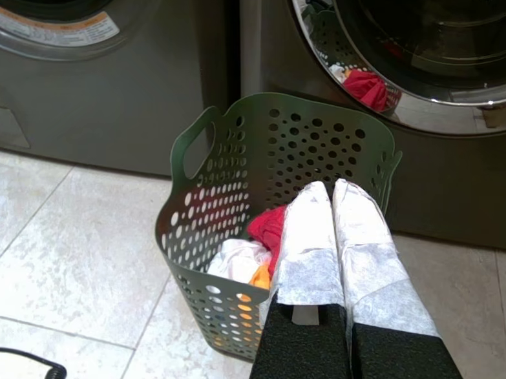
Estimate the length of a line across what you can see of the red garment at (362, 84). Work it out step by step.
True span ≈ 7.4 cm
Opposite edges: (349, 75), (386, 100)
Span in the image = √((386 − 349)² + (100 − 75)²) = 45 px
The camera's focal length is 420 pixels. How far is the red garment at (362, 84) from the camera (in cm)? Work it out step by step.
Depth = focal length × true span ÷ span in the image = 420 × 7.4 ÷ 45 = 69.1 cm
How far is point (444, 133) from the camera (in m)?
0.704
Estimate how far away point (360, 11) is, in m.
0.608
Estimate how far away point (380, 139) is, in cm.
71.2
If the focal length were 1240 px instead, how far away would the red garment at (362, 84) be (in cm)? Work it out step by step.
Depth = focal length × true span ÷ span in the image = 1240 × 7.4 ÷ 45 = 203.9 cm
